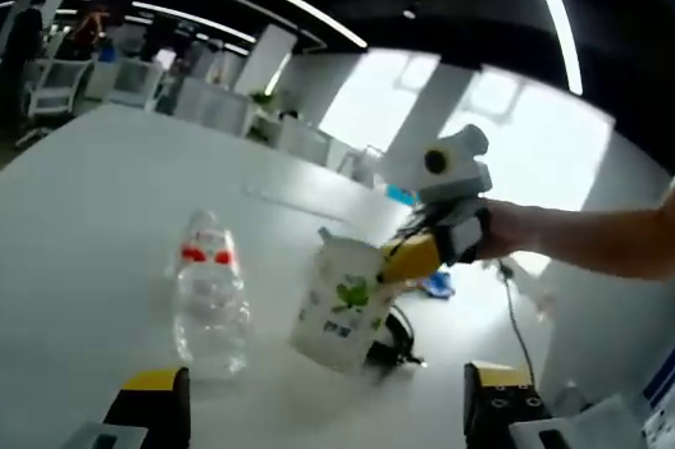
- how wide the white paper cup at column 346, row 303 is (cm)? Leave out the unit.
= 5.9
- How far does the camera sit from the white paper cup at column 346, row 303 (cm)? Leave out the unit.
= 18.4
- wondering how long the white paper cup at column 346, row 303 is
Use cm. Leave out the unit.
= 9.5
